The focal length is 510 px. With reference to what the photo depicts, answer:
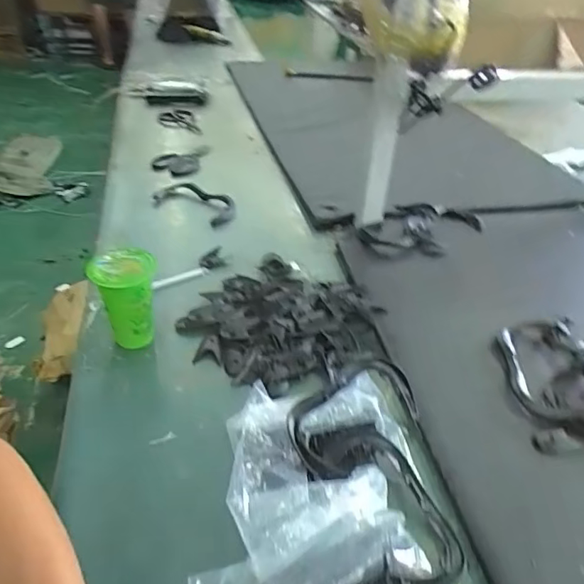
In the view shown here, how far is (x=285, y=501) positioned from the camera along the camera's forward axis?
0.533m

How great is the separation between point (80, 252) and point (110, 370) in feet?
5.045

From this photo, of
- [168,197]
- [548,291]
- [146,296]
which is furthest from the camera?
[168,197]

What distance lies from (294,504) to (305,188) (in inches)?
53.30

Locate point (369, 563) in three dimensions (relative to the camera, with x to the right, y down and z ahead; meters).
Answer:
(0.076, 0.266, 0.501)

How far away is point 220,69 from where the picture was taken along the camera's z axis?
178.7cm

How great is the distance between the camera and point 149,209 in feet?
3.397

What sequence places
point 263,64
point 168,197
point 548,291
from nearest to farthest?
point 548,291 → point 168,197 → point 263,64

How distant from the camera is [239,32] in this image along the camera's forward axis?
7.988 feet

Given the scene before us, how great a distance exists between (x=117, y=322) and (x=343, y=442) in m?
0.343

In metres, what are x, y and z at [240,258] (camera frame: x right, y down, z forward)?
(-0.092, -0.059, 0.911)

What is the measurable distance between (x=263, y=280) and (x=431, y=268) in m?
0.310

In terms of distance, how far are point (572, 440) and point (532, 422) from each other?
0.154 feet

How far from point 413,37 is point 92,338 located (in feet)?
2.194

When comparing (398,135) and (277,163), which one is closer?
(398,135)

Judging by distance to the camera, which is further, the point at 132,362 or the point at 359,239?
the point at 359,239

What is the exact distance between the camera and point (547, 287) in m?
0.904

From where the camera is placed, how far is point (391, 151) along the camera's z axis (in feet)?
3.088

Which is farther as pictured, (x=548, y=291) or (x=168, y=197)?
(x=168, y=197)

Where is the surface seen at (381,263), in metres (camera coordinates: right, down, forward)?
(0.166, -0.052, 0.943)

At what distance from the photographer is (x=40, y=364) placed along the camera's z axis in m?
1.429

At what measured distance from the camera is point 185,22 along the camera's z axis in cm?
213.3

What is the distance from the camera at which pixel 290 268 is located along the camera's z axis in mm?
897
